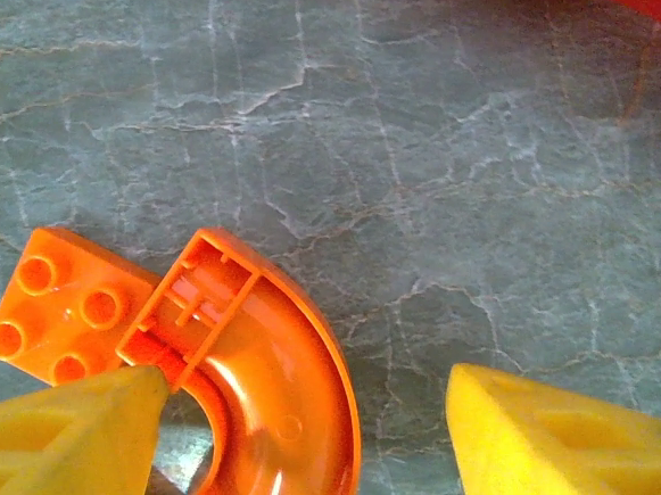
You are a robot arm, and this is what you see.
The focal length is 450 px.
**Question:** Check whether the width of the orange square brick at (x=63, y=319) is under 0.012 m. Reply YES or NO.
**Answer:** NO

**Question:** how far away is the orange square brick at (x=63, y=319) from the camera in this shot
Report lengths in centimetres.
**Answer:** 9.9 cm, roughly.

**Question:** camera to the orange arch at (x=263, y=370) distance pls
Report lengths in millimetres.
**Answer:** Roughly 96 mm.

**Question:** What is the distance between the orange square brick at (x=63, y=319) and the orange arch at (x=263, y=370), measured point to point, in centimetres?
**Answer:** ~4.6 cm

